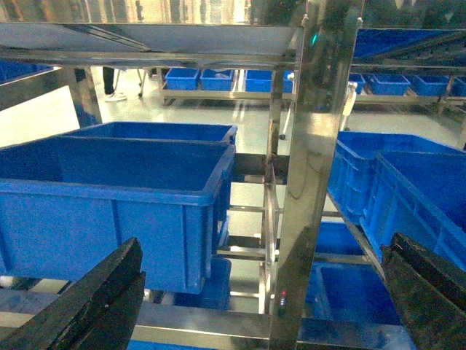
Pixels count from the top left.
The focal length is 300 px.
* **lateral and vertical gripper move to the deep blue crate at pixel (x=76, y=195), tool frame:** Left by 0.229 m, down by 0.147 m
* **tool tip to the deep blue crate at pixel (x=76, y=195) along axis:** 0.260 m
